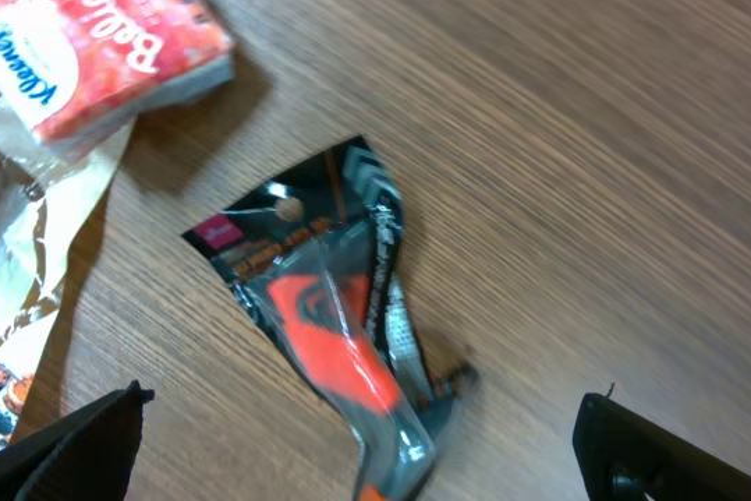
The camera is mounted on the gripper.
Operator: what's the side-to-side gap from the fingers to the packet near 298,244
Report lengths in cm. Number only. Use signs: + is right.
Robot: -2.2
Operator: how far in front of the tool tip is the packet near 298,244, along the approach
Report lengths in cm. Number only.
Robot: 8.0
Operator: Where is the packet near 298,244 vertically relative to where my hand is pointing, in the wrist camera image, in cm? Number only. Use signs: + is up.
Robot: 0.3
